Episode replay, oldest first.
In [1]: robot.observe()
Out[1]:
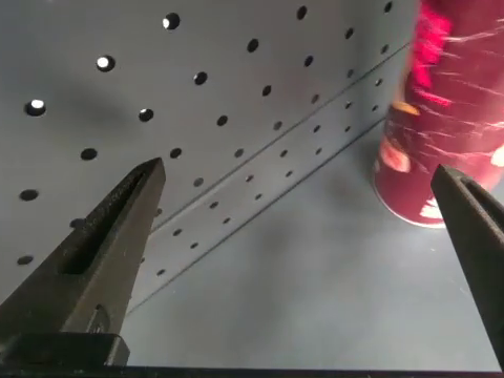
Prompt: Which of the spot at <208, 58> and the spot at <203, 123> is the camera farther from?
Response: The spot at <203, 123>.

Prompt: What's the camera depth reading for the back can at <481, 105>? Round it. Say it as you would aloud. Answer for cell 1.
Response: Twelve centimetres.

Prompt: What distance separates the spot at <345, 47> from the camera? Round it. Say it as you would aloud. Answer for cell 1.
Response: Eighteen centimetres.

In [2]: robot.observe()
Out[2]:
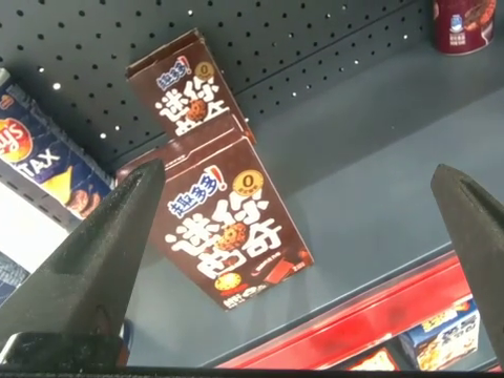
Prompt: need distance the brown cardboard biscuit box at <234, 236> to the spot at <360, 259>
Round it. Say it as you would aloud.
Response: Twelve centimetres.

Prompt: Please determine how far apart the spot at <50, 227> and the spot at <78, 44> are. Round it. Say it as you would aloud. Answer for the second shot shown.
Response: Twenty-six centimetres.

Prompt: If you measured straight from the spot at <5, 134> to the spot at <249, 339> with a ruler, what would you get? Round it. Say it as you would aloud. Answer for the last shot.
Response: Thirty-one centimetres.

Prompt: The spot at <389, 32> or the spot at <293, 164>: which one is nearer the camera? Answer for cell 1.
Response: The spot at <389, 32>.

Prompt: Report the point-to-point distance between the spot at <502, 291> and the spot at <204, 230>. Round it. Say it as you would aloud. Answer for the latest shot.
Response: Nineteen centimetres.

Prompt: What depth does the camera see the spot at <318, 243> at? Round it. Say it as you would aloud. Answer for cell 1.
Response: Twenty-two centimetres.

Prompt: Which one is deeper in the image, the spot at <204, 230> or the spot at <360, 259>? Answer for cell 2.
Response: The spot at <360, 259>.

